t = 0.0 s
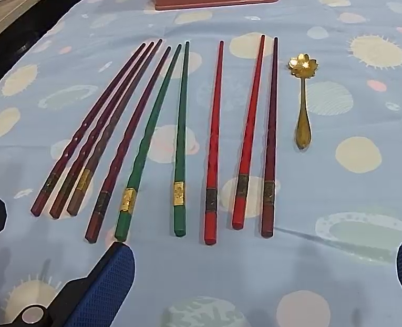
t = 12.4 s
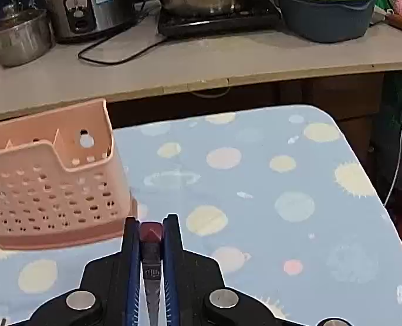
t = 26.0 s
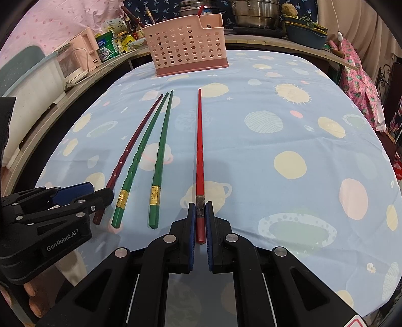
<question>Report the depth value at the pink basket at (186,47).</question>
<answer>About 288 millimeters.</answer>
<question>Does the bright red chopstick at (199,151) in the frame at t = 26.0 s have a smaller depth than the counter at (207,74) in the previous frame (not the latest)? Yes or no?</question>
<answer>Yes.</answer>
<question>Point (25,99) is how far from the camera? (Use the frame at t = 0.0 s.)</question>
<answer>About 353 millimeters.</answer>
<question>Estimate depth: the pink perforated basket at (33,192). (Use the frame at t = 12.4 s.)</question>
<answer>About 354 millimeters.</answer>
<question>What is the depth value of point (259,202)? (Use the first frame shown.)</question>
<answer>About 214 millimeters.</answer>
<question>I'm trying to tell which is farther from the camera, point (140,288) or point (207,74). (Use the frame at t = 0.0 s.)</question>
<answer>Point (207,74).</answer>
